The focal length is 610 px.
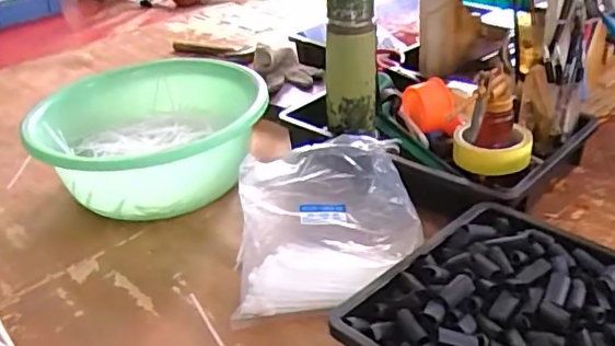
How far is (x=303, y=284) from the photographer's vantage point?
0.621 m

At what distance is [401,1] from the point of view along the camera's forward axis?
1.249 m

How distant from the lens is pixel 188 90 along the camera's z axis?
3.017 ft

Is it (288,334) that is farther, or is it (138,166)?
(138,166)

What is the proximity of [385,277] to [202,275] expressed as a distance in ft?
0.737

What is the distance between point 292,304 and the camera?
24.27 inches

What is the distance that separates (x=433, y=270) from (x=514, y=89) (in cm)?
40.8

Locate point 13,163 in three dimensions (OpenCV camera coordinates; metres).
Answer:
(-0.453, -0.014, 0.944)

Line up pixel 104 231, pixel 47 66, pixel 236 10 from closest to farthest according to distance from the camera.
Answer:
pixel 104 231
pixel 47 66
pixel 236 10

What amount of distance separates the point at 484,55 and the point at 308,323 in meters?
0.694

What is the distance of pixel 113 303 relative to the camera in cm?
65.8

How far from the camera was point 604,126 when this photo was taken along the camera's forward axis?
2.944ft

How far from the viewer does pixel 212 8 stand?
1535mm

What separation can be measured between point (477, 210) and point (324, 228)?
163 millimetres

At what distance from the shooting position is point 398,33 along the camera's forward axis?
1.161m

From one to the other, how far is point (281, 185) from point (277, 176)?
0.062 ft

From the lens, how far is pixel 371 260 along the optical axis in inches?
24.87

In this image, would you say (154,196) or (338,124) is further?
(338,124)

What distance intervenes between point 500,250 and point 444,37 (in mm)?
614

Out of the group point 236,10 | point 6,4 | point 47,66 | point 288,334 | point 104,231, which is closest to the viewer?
point 288,334

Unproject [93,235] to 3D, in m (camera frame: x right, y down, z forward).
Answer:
(-0.271, 0.080, 0.776)

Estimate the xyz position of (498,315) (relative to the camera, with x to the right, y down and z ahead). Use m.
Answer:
(0.164, 0.122, 0.524)

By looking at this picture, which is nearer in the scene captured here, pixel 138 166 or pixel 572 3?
pixel 138 166
